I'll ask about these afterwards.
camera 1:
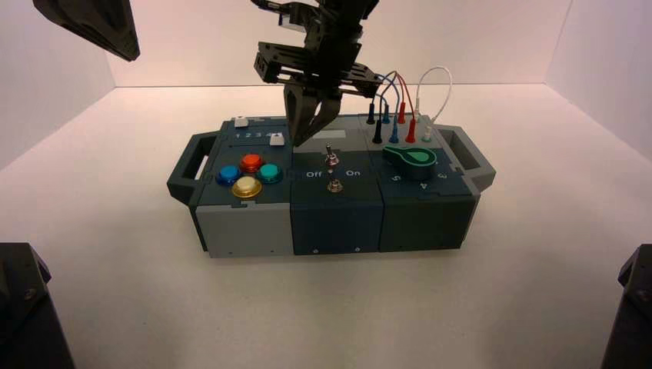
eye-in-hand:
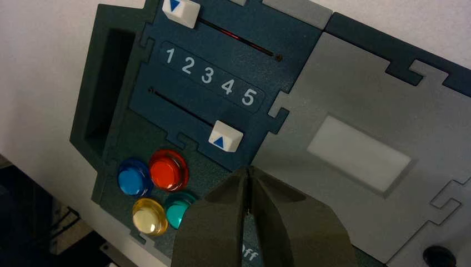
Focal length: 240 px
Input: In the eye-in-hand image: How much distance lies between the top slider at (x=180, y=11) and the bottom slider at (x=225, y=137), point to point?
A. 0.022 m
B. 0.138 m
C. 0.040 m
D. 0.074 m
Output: D
